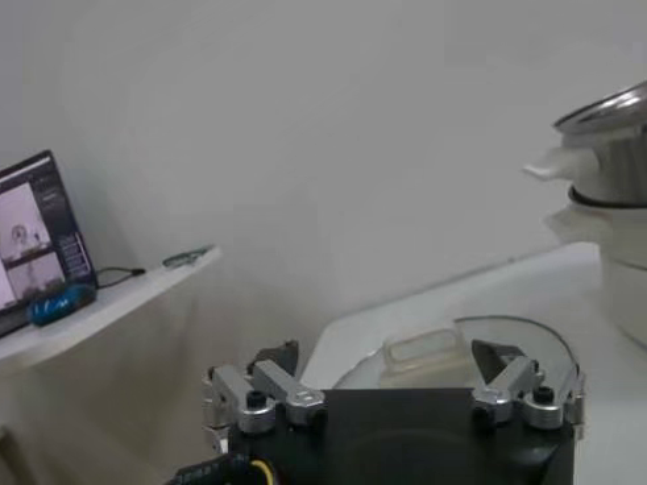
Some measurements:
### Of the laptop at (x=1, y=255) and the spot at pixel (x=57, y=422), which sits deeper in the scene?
the spot at pixel (x=57, y=422)

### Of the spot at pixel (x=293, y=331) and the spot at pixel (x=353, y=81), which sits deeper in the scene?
the spot at pixel (x=293, y=331)

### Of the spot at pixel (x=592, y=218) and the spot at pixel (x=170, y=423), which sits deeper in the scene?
the spot at pixel (x=170, y=423)

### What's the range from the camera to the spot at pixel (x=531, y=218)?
69.4 cm

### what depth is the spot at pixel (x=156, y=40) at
78.2 cm

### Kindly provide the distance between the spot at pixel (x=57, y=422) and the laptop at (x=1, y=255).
44.7 cm

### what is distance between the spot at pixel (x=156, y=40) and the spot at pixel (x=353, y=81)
35.8 cm

